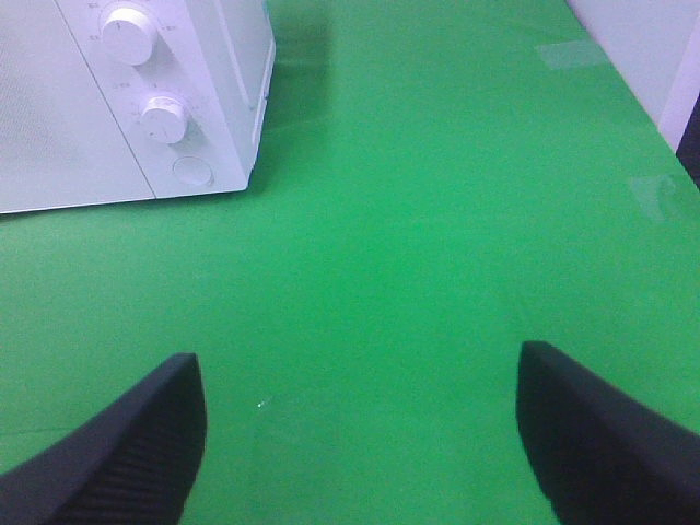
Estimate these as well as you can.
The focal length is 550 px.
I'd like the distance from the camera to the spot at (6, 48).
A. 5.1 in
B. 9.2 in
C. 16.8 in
C. 16.8 in
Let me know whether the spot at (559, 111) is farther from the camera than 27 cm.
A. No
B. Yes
B. Yes
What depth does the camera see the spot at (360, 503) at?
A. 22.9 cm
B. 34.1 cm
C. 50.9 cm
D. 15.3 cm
B. 34.1 cm
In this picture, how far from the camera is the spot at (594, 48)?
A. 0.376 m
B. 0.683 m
B. 0.683 m
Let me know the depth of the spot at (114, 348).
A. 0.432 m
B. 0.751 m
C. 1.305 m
A. 0.432 m
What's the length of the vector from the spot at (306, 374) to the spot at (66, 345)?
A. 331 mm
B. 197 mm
B. 197 mm
